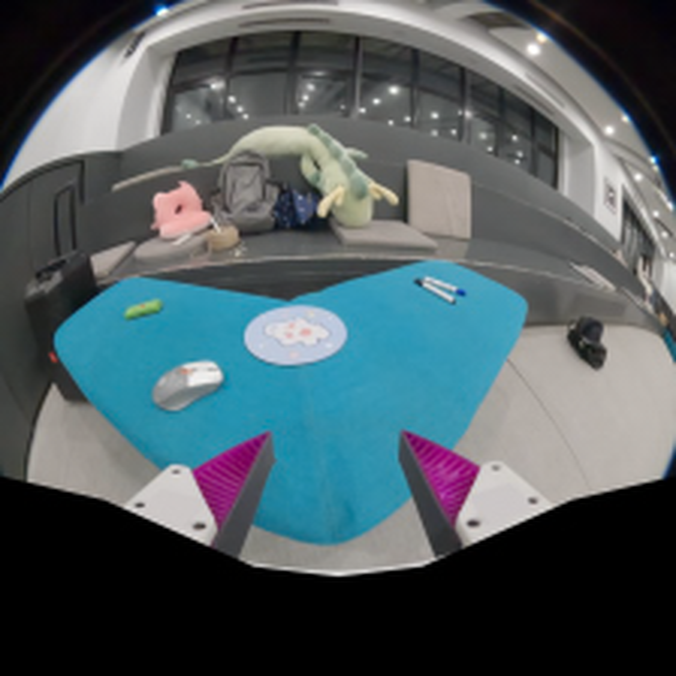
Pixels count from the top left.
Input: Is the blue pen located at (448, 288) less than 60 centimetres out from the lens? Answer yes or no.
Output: no
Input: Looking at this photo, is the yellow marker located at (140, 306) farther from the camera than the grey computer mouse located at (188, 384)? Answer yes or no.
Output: yes
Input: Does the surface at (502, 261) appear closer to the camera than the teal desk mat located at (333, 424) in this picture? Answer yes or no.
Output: no
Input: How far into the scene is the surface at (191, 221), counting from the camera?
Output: about 103.9 centimetres
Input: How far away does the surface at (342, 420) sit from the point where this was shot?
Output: about 35.2 centimetres
